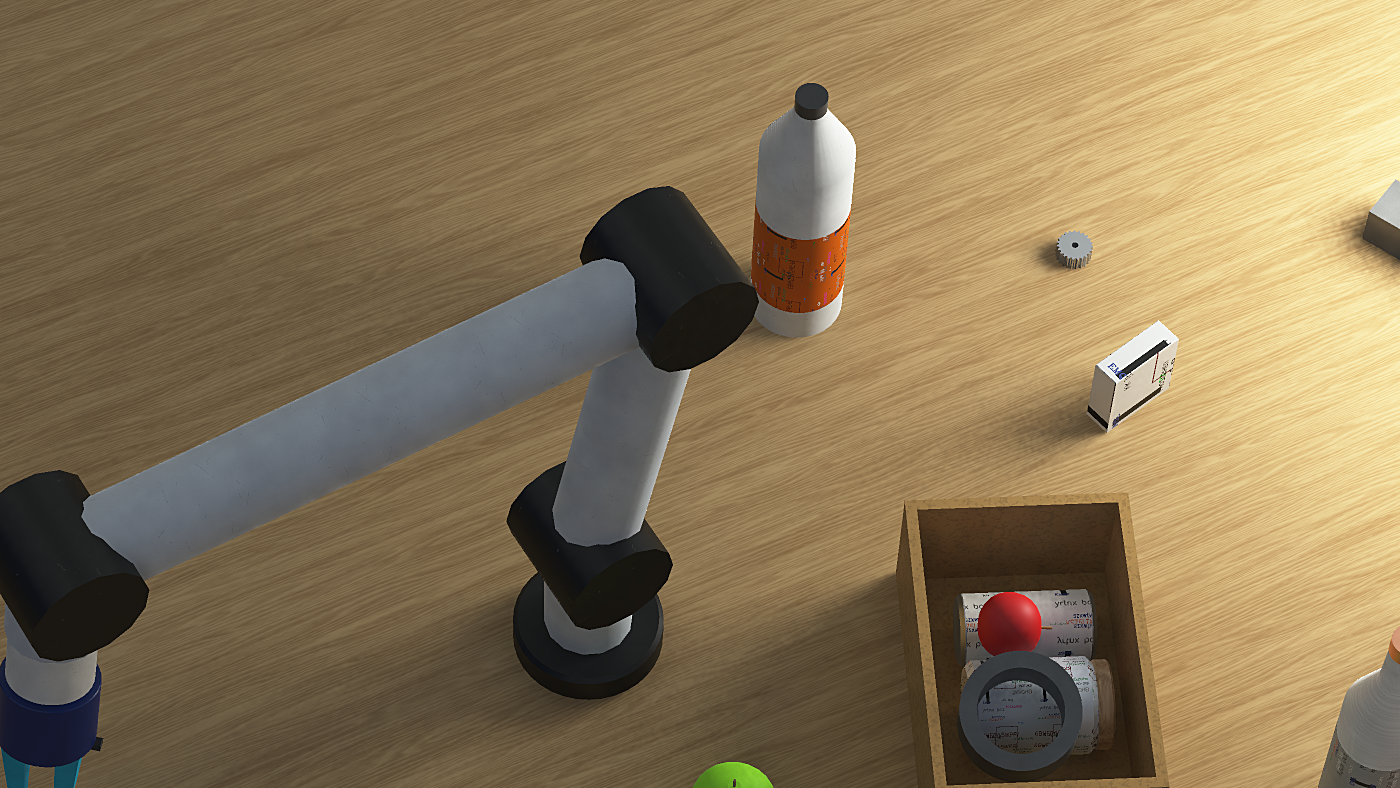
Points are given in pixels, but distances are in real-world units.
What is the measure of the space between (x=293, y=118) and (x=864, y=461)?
0.673m

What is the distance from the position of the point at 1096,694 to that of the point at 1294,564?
0.947 feet

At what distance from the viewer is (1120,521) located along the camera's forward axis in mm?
3865

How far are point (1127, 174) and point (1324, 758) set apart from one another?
0.664 meters

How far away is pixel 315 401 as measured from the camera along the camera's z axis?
3.460 meters

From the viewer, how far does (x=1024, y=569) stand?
12.986ft

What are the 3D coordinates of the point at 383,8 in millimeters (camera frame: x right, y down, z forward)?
(-314, -383, 4325)

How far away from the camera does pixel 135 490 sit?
11.256 ft

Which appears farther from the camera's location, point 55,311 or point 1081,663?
point 55,311

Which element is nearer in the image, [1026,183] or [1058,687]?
[1058,687]

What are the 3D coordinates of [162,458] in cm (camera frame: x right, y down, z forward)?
(-49.5, 5.9, 401.5)

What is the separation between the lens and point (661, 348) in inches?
137.50

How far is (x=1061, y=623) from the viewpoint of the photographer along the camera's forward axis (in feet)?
12.679

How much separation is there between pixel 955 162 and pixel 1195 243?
246 millimetres

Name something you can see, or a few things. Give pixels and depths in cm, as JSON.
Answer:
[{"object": "box", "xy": [1132, 376], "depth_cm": 400.9}, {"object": "gear", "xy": [1074, 250], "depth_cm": 416.0}]

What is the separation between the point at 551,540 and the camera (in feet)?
12.304

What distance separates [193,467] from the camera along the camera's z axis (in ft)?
11.273
